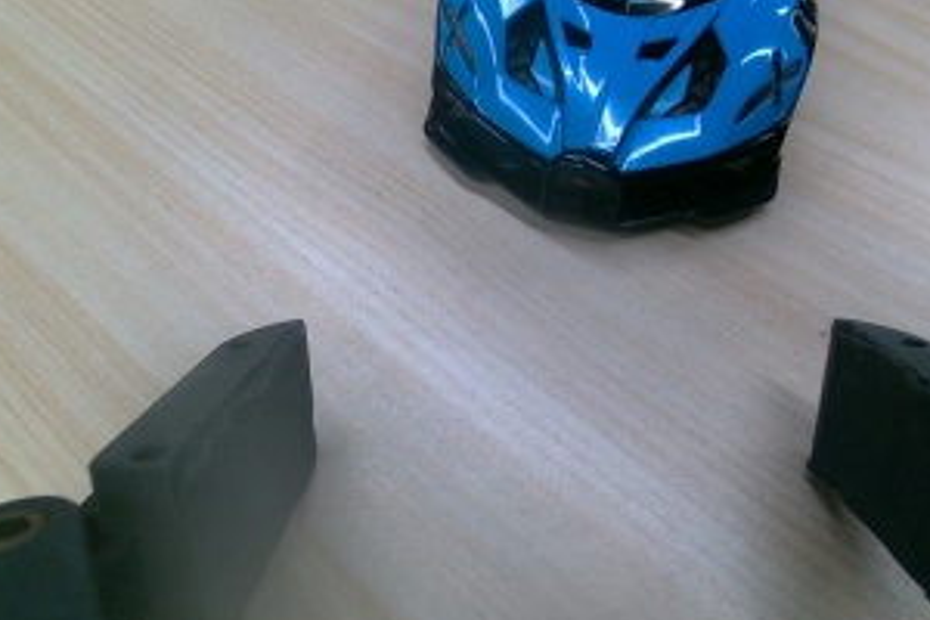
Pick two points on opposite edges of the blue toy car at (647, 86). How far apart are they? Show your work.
Actual size ≈ 6.5 cm
Endpoints: (432, 86), (801, 86)
Size in the image = 801 - 432 = 369 px
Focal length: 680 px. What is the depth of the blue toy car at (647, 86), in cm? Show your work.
Depth = focal length * actual size / size in the image = 680 * 6.5 / 369 = 12.0 cm
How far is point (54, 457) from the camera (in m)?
0.103
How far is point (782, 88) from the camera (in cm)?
11.6
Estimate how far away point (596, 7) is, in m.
0.120
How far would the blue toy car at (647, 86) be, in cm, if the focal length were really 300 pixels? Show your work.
Depth = focal length * actual size / size in the image = 300 * 6.5 / 369 = 5.3 cm
